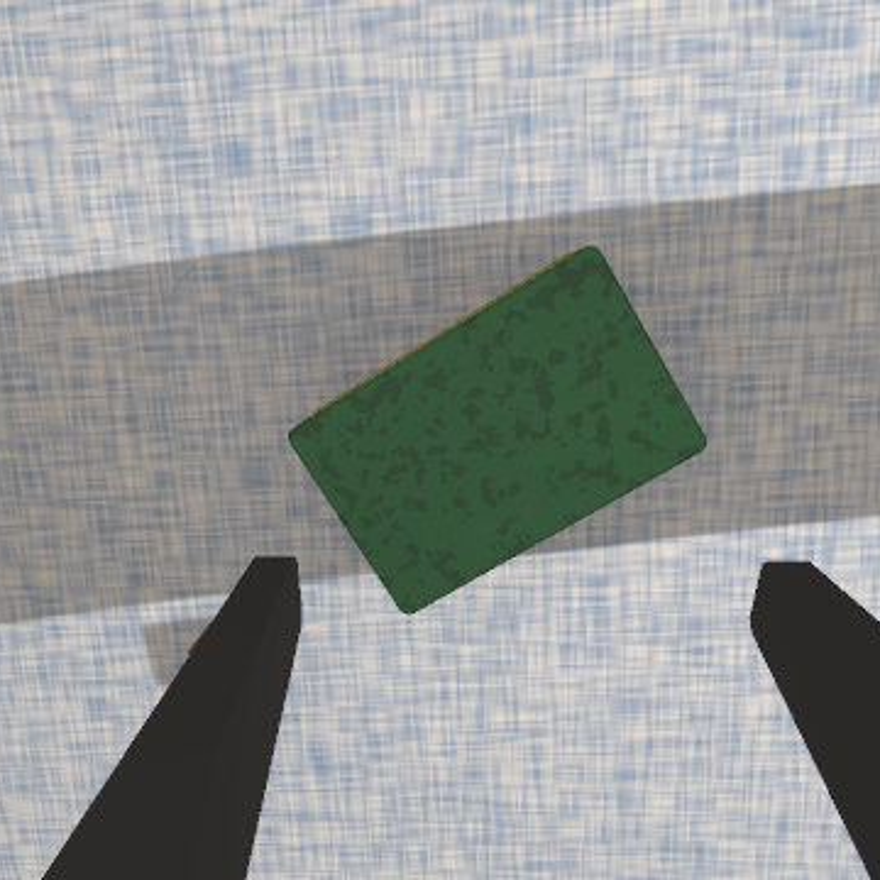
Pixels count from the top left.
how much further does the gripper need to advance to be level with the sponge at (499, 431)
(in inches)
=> 3.2in
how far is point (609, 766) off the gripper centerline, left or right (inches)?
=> right 1.7in
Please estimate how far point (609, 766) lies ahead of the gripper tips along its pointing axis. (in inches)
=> 3.4in
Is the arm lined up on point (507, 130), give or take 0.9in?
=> no
